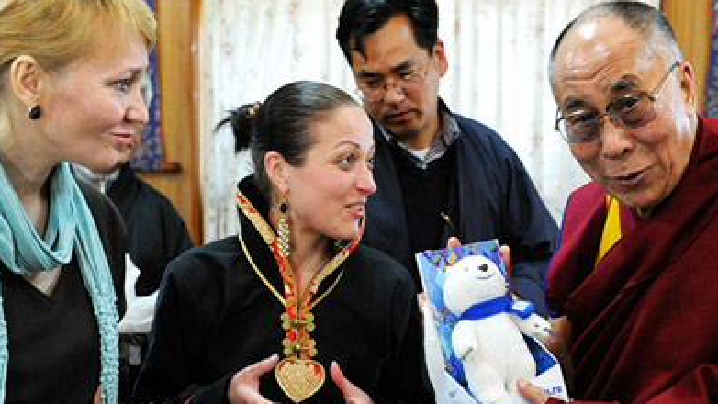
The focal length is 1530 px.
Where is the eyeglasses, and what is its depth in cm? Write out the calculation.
Location: (614, 111)
Edges: (562, 136), (680, 65)
Span in the image = sqrt((680 - 562)^2 + (136 - 65)^2) = 138 px
Physical span ≈ 19.7 cm
Depth = focal length * physical span / span in the image = 1530 * 19.7 / 138 = 218.4 cm
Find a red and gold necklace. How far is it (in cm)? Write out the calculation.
Location: (294, 309)
Edges: (241, 193), (309, 397)
Span in the image = sqrt((309 - 241)^2 + (397 - 193)^2) = 215 px
Physical span ≈ 35.0 cm
Depth = focal length * physical span / span in the image = 1530 * 35.0 / 215 = 249.1 cm
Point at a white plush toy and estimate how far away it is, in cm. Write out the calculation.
Location: (491, 327)
Edges: (471, 256), (507, 393)
Span in the image = sqrt((507 - 471)^2 + (393 - 256)^2) = 142 px
Physical span ≈ 20.6 cm
Depth = focal length * physical span / span in the image = 1530 * 20.6 / 142 = 222.0 cm
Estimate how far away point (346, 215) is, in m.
2.53
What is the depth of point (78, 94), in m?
2.02
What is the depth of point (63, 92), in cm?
201.3
